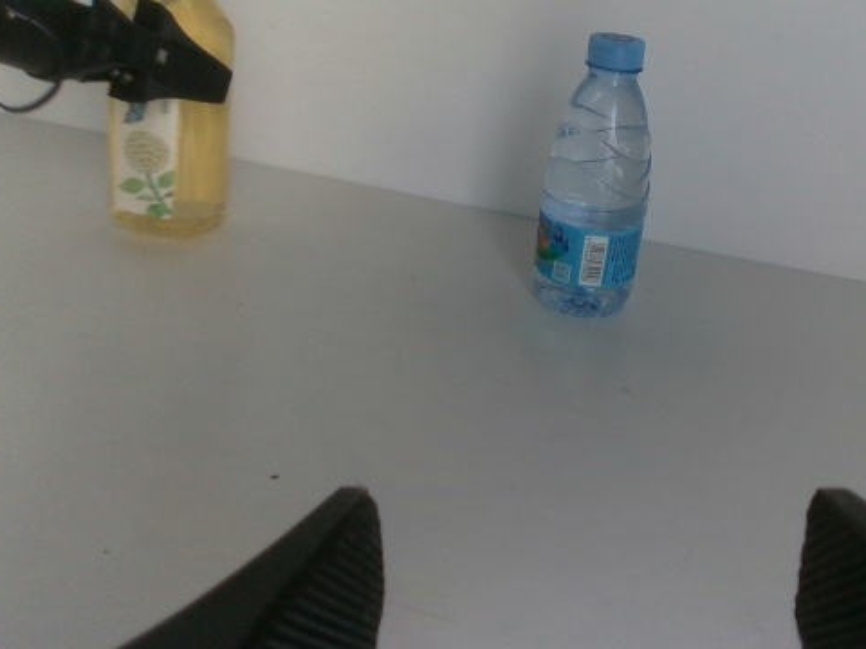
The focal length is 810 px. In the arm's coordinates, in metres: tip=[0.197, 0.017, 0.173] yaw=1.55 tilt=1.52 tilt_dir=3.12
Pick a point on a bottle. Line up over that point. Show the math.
Bottle: at (596, 191)
Going straight down, the gripper lands: below the image
Offset right in the image ≈ 0.020 m
Offset up in the image ≈ 0.379 m
Image right, in the arm's axes = (cos(yaw), sin(yaw)) = (cos(1.55), sin(1.55)) = (0.021, 1.000)
Image up, in the arm's axes = (-sin(yaw), cos(yaw)) = (-1.000, 0.021)
Move = offset right · image right + offset up · image up = 0.020 · (0.021, 1.000) + 0.379 · (-1.000, 0.021) = (-0.379, 0.028) m
Target = tip + move = (0.197, 0.017) + (-0.379, 0.028) = (-0.182, 0.045) m
Distance to move = √((-0.379)² + 0.028²) = 0.380 m
Already lined up (within 0.02 m)? 0.380 ≥ 0.02, so no
